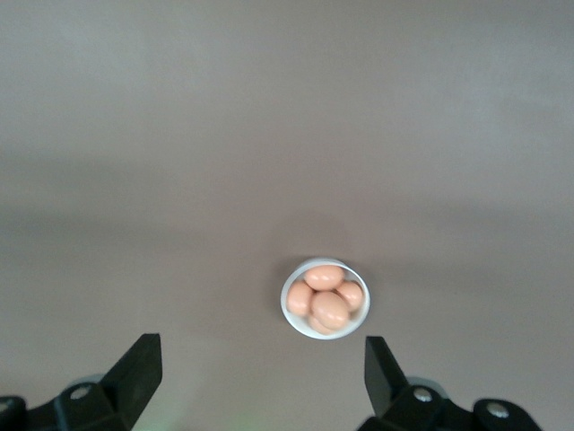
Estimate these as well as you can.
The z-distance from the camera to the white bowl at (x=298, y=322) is 493 mm.
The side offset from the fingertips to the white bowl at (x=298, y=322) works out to 27 mm right.
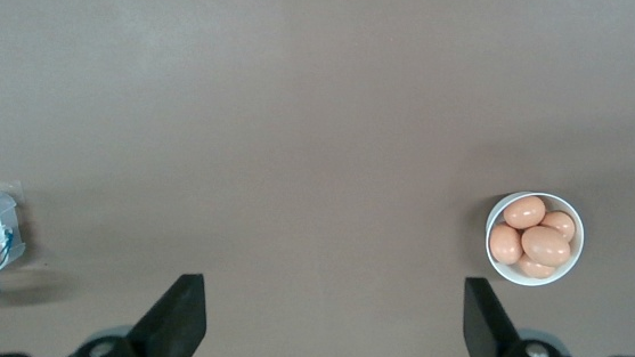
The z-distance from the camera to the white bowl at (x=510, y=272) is 543 mm.
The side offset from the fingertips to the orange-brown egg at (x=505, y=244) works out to 180 mm right.
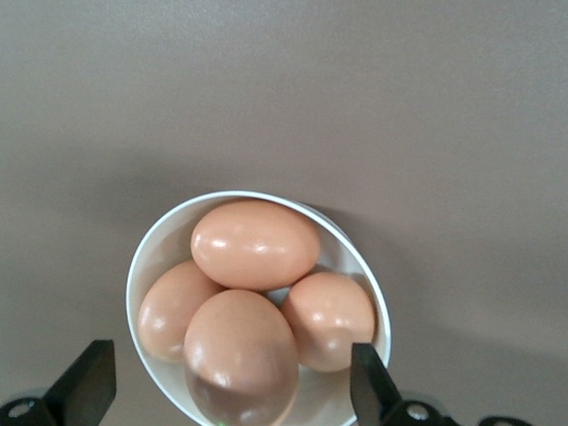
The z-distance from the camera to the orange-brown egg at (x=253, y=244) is 176 mm.
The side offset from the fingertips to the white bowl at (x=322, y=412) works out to 37 mm right.
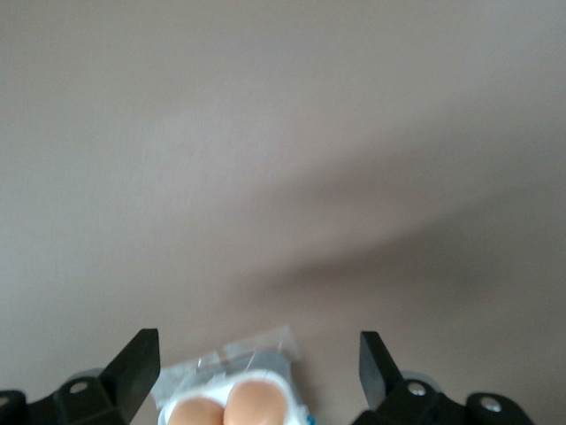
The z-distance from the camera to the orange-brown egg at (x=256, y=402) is 233 mm.
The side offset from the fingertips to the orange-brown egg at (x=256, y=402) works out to 8 mm left.
